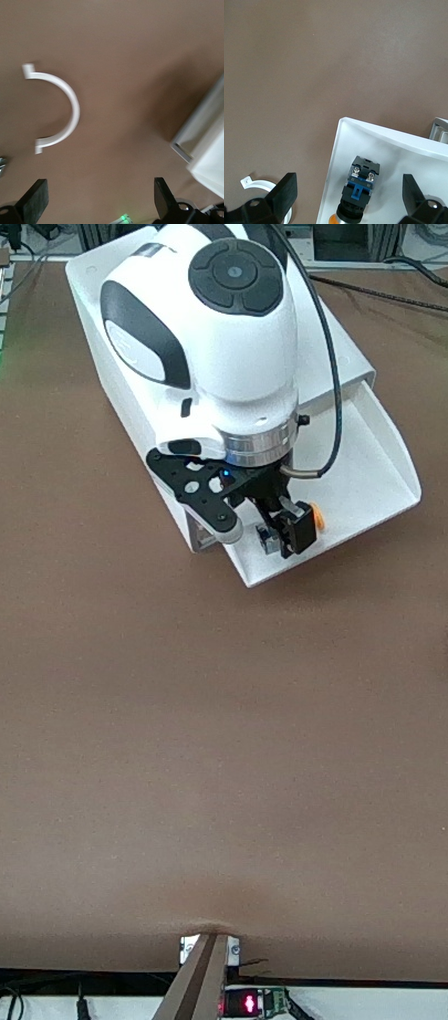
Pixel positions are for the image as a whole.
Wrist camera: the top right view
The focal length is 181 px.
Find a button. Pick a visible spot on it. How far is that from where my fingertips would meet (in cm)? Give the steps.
Where the fingertips would meet: pixel (351, 178), depth ~ 16.4 cm
Button: pixel (361, 182), depth ~ 18.2 cm
Ahead = object depth - fingertip depth = 18.2 - 16.4 = 1.8 cm
Right of the fingertips ~ 0.8 cm
Down from the fingertips ~ 1.1 cm
Distance = sqrt(ahead**2 + right**2 + down**2) = sqrt(1.8**2 + 0.8**2 + 1.1**2) = 2.3 cm
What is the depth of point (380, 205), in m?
0.220
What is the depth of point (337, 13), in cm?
40.1
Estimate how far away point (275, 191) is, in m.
0.120
